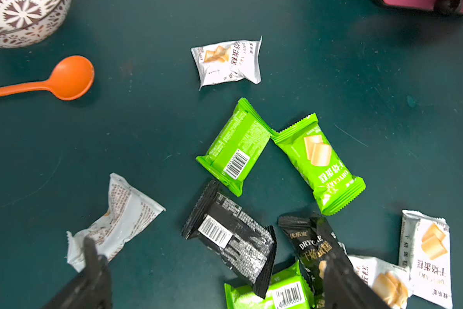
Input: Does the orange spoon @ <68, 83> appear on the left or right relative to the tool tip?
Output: left
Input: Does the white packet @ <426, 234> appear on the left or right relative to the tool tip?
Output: right
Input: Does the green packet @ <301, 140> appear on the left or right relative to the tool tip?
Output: right
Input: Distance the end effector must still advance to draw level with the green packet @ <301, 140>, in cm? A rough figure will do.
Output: ~17 centimeters
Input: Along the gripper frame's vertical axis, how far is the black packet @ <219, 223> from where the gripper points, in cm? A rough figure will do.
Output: down 8 centimeters
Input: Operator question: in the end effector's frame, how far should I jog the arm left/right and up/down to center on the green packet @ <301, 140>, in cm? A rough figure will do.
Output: right 8 centimeters; down 4 centimeters
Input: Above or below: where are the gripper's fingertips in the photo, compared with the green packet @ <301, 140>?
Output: below
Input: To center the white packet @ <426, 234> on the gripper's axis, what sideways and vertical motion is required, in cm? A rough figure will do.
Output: right 20 centimeters; down 12 centimeters
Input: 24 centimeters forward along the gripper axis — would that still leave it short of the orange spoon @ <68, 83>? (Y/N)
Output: N
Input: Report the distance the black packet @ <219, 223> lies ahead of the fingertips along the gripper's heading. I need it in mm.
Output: ~99 millimeters
